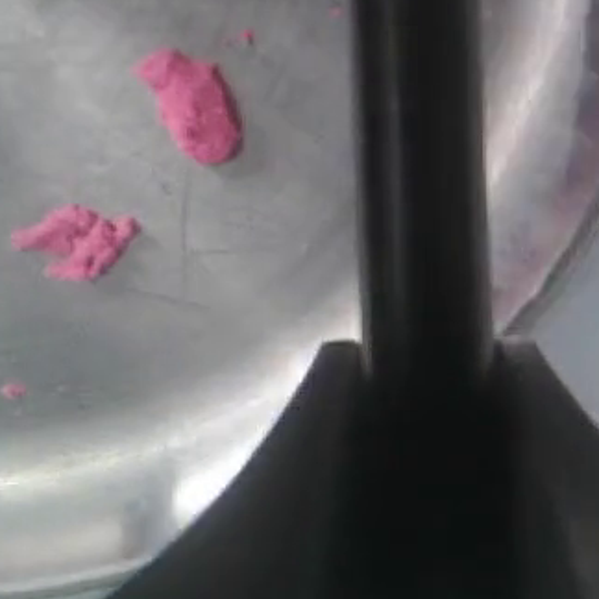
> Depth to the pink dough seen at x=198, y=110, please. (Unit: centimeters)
Maybe 16.4 cm.
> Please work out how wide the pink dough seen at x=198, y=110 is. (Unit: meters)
Just about 0.013 m.
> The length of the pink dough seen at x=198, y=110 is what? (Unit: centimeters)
Approximately 2.2 cm.
